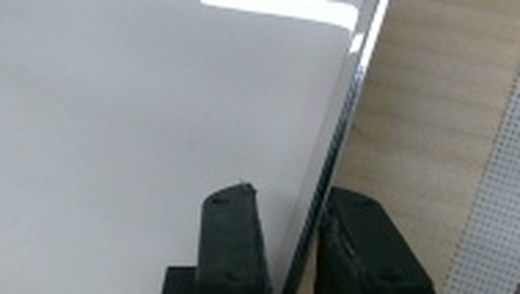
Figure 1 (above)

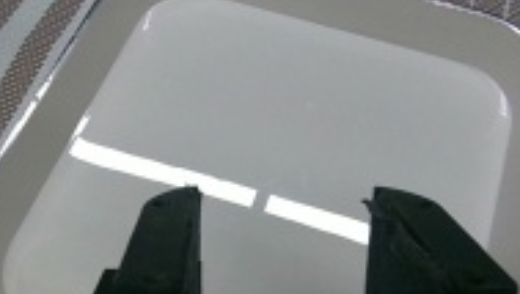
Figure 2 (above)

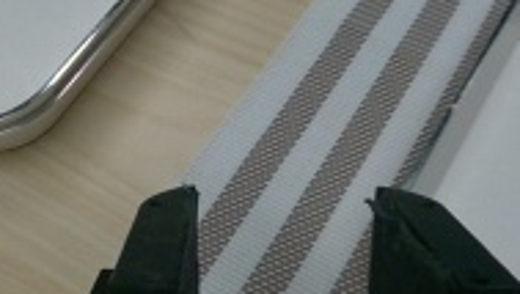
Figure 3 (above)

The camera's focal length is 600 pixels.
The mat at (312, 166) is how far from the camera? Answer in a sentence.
The distance from the camera to the mat at (312, 166) comes out to 198 millimetres.
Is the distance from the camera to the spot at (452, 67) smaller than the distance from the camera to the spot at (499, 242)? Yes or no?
No.
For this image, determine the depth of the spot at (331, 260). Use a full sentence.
From the lens, the spot at (331, 260) is about 180 millimetres away.
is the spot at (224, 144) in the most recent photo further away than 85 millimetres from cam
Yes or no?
Yes.
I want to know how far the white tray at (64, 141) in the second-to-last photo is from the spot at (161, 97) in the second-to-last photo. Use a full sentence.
Measured in 3D, the distance from the white tray at (64, 141) in the second-to-last photo to the spot at (161, 97) in the second-to-last photo is 36 millimetres.
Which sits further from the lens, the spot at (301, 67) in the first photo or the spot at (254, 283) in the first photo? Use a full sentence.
Given the spot at (254, 283) in the first photo and the spot at (301, 67) in the first photo, the farther one from the lens is the spot at (301, 67) in the first photo.
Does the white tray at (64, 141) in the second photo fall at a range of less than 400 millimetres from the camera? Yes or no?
Yes.
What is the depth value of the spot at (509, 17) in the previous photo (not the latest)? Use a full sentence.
Along the camera's viewing axis, the spot at (509, 17) in the previous photo (not the latest) is 233 millimetres out.
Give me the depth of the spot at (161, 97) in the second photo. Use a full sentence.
By my estimate, the spot at (161, 97) in the second photo is 205 millimetres from the camera.
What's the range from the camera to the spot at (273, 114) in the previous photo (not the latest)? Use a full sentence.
Along the camera's viewing axis, the spot at (273, 114) in the previous photo (not the latest) is 203 millimetres out.
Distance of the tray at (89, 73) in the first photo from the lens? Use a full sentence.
The camera sees the tray at (89, 73) in the first photo at a depth of 138 millimetres.
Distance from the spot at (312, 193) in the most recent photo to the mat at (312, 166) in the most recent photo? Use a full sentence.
A straight line from the mat at (312, 166) in the most recent photo to the spot at (312, 193) in the most recent photo would be 10 millimetres long.
